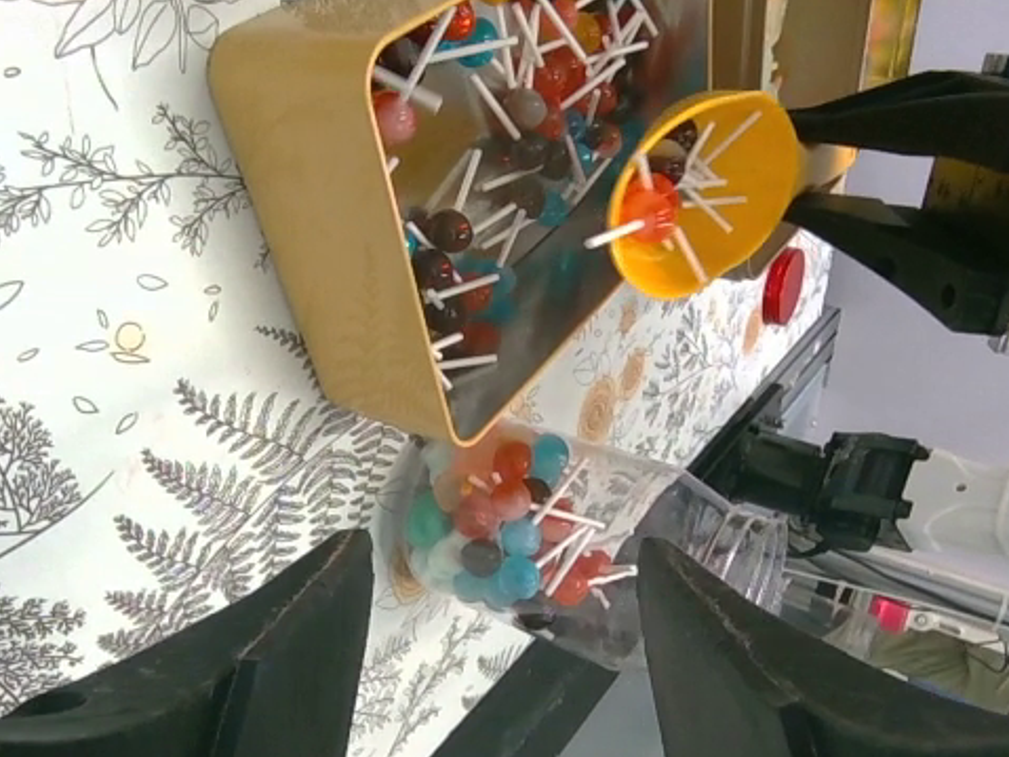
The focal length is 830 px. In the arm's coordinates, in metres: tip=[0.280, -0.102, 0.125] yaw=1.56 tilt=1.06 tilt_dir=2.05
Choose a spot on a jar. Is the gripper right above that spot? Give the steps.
Jar: pixel (523, 523)
Spot straight below the gripper: (127, 419)
Gap right in the picture ≈ 0.103 m
Gap up in the picture ≈ -0.064 m
Picture right, in the arm's axes = (cos(yaw), sin(yaw)) = (cos(1.56), sin(1.56)) = (0.011, 1.000)
Picture up, in the arm's axes = (-sin(yaw), cos(yaw)) = (-1.000, 0.011)
Move = gap right × picture right + gap up × picture up = 0.103 × (0.011, 1.000) + (-0.064) × (-1.000, 0.011) = (0.065, 0.102) m
Goal = tip + move = (0.280, -0.102) + (0.065, 0.102) = (0.345, 0.000) m
Length of the move = √(0.065² + 0.102²) = 0.121 m
Lined up (within 0.02 m)? 0.121 ≥ 0.02, so no
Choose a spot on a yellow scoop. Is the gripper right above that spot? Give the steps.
Yellow scoop: pixel (759, 165)
Spot straight below the gripper: (127, 419)
Gap right in the picture ≈ 0.206 m
Gap up in the picture ≈ 0.045 m
Picture right, in the arm's axes = (cos(yaw), sin(yaw)) = (cos(1.56), sin(1.56)) = (0.011, 1.000)
Picture up, in the arm's axes = (-sin(yaw), cos(yaw)) = (-1.000, 0.011)
Move = gap right × picture right + gap up × picture up = 0.206 × (0.011, 1.000) + 0.045 × (-1.000, 0.011) = (-0.043, 0.206) m
Goal = tip + move = (0.280, -0.102) + (-0.043, 0.206) = (0.237, 0.104) m
Length of the move = √((-0.043)² + 0.206²) = 0.210 m
Lined up (within 0.02 m)? 0.210 ≥ 0.02, so no
